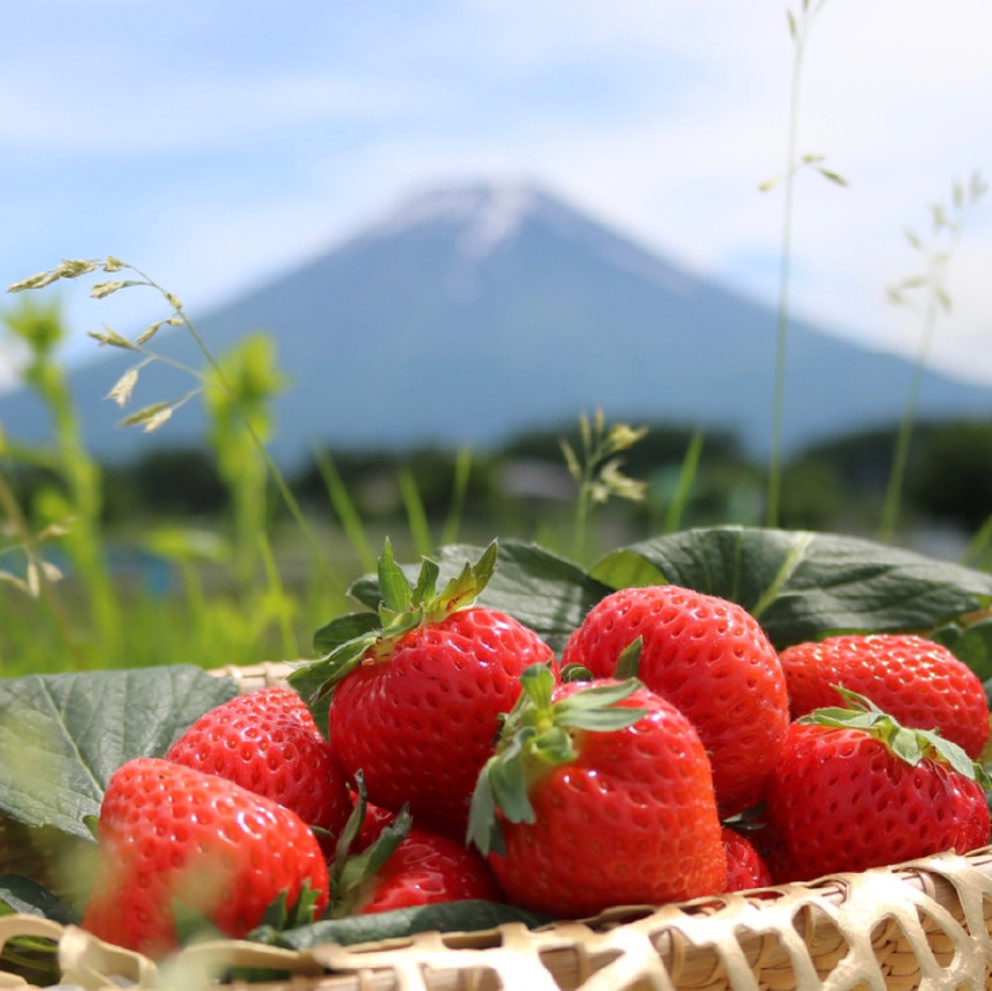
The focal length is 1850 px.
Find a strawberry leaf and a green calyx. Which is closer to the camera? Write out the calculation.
Strawberry leaf: at (407, 923), depth ≈ 25.7 cm
Green calyx: at (392, 618), depth ≈ 28.4 cm
Compare the depths: 25.7 < 28.4
Closer: strawberry leaf
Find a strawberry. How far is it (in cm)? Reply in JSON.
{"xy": [423, 690], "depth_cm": 27.9}
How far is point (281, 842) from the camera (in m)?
0.259
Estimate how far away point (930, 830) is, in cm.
29.3
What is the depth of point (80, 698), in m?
0.356
